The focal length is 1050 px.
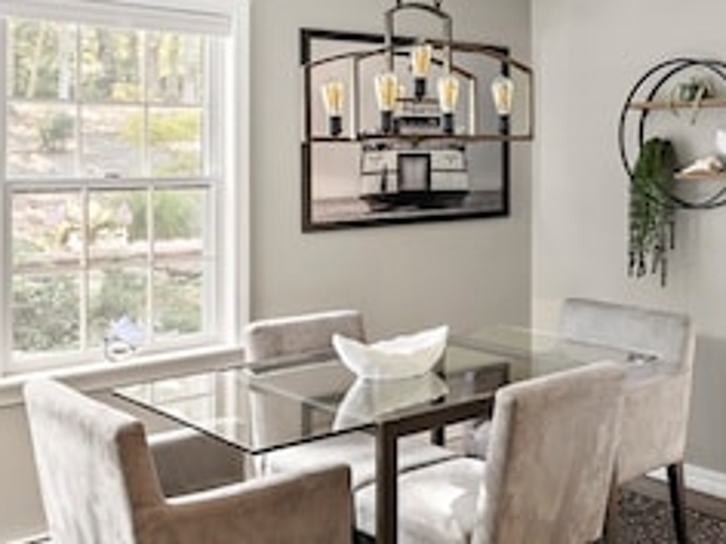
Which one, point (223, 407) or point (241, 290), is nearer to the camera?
point (223, 407)

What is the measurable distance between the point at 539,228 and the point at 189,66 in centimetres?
195

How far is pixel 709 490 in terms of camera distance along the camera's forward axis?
439cm

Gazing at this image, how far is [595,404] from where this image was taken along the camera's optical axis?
2.69 m

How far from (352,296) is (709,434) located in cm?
166

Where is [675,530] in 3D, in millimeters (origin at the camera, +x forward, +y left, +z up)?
(3835, -1188, -982)

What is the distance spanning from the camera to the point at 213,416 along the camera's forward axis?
9.30ft

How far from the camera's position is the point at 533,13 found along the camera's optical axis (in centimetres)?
511

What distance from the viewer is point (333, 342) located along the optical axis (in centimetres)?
353

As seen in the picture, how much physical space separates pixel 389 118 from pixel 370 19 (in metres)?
1.46

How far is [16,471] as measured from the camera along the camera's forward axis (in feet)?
12.0

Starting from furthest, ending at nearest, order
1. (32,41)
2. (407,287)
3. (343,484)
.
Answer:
(407,287), (32,41), (343,484)

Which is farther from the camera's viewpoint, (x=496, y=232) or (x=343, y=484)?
(x=496, y=232)

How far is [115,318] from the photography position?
3917mm

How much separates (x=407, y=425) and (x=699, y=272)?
7.45 feet

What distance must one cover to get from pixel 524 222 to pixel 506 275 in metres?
0.29

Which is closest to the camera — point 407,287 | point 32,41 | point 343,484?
point 343,484

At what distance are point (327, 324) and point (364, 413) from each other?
120cm

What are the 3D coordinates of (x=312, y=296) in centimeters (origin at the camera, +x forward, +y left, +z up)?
(435, 20, -11)

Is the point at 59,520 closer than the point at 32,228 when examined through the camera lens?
Yes

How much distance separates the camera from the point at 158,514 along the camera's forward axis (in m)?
2.28

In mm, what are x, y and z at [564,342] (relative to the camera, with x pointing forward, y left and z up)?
(3766, -743, -261)

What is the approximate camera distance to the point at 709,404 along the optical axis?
14.5ft
